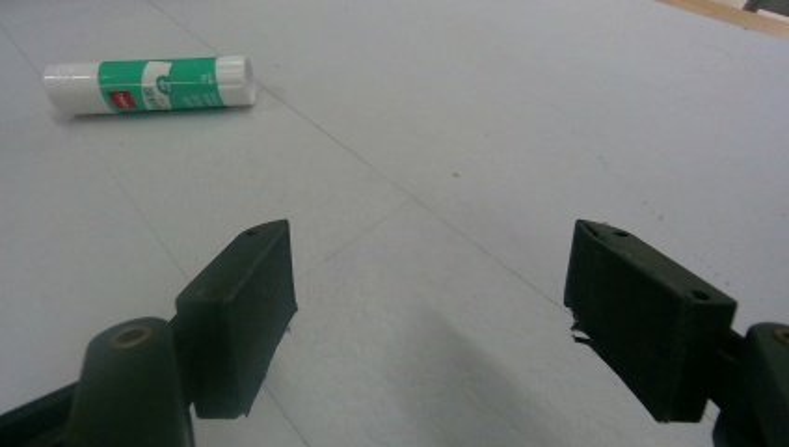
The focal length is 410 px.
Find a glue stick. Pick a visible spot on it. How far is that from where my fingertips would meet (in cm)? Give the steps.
Where the fingertips would meet: at (425, 246), depth ~ 11.2 cm
Glue stick: at (114, 86), depth ~ 19.8 cm
Forward = object depth - fingertip depth = 19.8 - 11.2 = 8.6 cm
Right of the fingertips ~ -14.7 cm
Down from the fingertips ~ -7.4 cm
Total distance = sqrt(forward**2 + right**2 + down**2) = sqrt(8.6**2 + (-14.7)**2 + (-7.4)**2) = 18.6 cm
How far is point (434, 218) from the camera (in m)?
0.173
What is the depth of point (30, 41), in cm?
26.5
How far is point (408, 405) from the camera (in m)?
0.125
